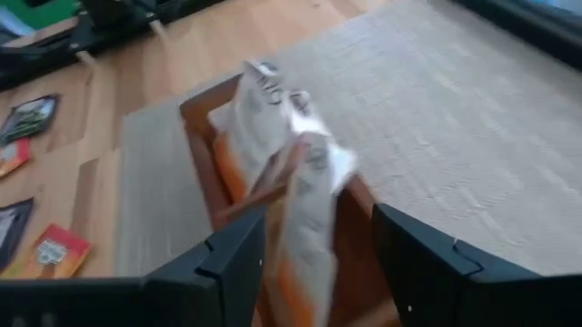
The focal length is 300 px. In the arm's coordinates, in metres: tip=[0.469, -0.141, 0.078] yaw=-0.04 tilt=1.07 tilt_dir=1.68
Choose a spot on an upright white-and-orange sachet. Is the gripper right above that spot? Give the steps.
Upright white-and-orange sachet: pixel (305, 204)
Spot straight below the gripper: (348, 275)
Gap right in the picture ≈ -0.012 m
Gap up in the picture ≈ 0.015 m
Picture right, in the arm's axes = (cos(yaw), sin(yaw)) = (cos(-0.04), sin(-0.04)) = (0.999, -0.040)
Picture up, in the arm's axes = (-sin(yaw), cos(yaw)) = (0.040, 0.999)
Move = gap right * picture right + gap up * picture up = -0.012 * (0.999, -0.040) + 0.015 * (0.040, 0.999) = (-0.011, 0.015) m
Goal = tip + move = (0.469, -0.141) + (-0.011, 0.015) = (0.458, -0.126) m
Length of the move = sqrt((-0.011)^2 + 0.015^2) = 0.019 m
Lined up (within 0.02 m)? 0.019 < 0.02, so yes
